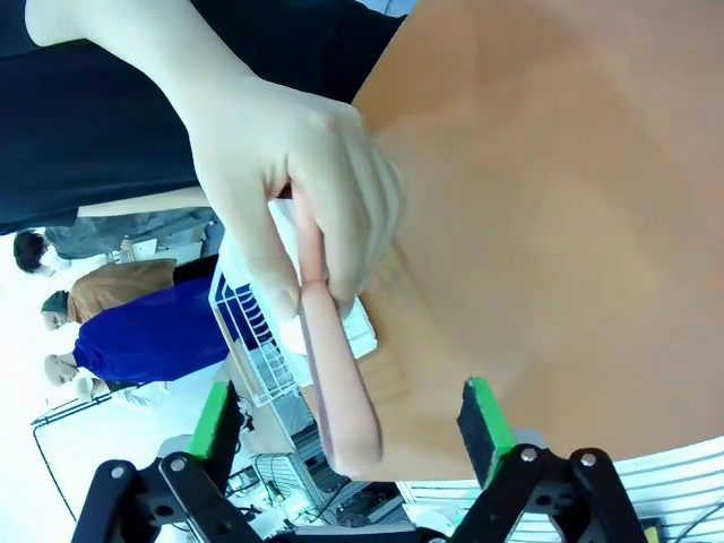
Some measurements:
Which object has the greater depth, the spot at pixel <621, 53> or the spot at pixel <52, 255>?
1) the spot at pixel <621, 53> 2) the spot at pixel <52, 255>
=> 2
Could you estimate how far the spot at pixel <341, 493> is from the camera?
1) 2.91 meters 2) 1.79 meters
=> 2
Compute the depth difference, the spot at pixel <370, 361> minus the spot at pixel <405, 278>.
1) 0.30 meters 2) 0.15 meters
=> 2
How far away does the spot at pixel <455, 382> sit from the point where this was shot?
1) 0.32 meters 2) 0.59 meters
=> 2
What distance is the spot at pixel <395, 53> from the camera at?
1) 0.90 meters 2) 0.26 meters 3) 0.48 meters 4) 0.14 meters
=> 3
